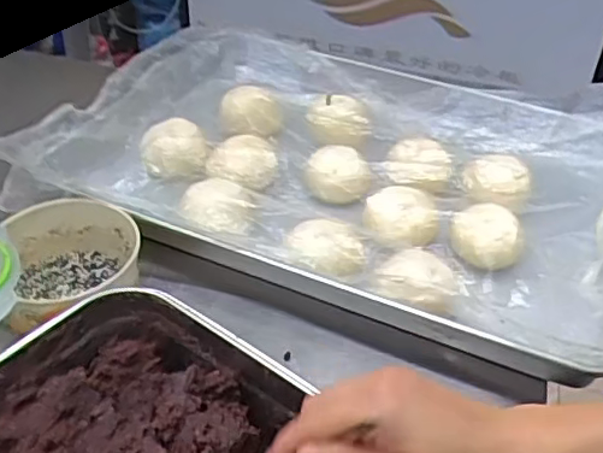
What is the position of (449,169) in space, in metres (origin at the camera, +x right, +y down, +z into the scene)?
(0.164, -0.063, 0.747)

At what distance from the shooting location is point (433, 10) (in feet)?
7.12

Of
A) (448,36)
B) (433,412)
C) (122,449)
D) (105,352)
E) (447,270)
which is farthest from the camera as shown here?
(448,36)

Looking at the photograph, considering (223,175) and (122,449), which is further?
(223,175)

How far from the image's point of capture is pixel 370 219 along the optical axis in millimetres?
688

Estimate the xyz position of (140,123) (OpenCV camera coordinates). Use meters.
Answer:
(-0.211, -0.135, 0.902)

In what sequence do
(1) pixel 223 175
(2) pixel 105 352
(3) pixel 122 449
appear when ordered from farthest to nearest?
(1) pixel 223 175 → (2) pixel 105 352 → (3) pixel 122 449

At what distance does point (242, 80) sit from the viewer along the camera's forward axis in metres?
1.04

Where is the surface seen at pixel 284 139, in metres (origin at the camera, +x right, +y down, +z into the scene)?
(-0.020, -0.105, 0.822)

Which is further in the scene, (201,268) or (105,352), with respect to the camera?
(201,268)

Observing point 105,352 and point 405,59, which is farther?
point 405,59

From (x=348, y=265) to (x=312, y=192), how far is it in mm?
152

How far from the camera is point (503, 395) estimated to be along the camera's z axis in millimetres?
593

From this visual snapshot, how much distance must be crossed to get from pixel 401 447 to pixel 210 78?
76.0cm

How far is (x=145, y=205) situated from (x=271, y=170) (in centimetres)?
16.6

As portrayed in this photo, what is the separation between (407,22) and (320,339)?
1.86m

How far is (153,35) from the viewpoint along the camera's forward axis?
2641 millimetres

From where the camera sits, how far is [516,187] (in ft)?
2.41

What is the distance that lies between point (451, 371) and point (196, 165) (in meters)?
0.36

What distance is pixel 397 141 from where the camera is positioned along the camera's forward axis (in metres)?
0.80

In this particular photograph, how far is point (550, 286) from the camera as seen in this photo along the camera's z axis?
0.66m

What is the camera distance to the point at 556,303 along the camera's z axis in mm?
639

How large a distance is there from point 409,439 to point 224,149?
51.2cm
